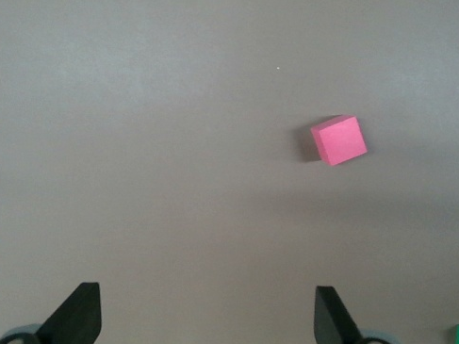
Question: Find the distance between the pink cube and the camera.
Answer: 21.8 in.

